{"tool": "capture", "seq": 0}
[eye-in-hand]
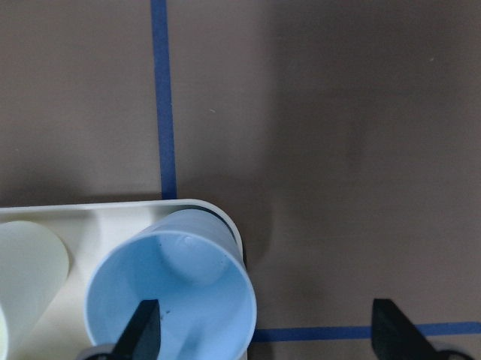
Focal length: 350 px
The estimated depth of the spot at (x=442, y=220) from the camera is 23.8 centimetres.
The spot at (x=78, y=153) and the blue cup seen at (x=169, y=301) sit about 11.0 centimetres from each other.
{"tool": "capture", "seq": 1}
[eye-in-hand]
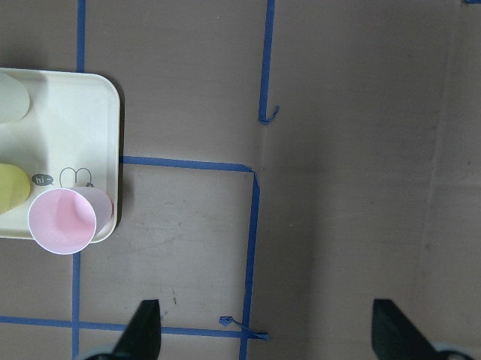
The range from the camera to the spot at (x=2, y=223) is 47.0 centimetres.
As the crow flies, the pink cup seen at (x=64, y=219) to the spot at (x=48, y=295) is 12.6 centimetres.
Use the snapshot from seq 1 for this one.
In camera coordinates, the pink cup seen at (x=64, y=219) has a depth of 44.3 centimetres.
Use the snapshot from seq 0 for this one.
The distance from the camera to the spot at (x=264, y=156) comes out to 22.8 centimetres.
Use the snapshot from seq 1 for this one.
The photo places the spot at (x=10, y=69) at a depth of 44.0 centimetres.
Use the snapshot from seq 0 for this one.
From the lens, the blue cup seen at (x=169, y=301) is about 21.5 centimetres away.
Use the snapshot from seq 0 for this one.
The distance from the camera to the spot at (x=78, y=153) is 22.4 centimetres.
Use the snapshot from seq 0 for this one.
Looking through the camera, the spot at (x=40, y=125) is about 22.1 centimetres away.
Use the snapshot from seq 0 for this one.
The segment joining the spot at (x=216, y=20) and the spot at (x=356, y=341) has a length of 23.9 centimetres.
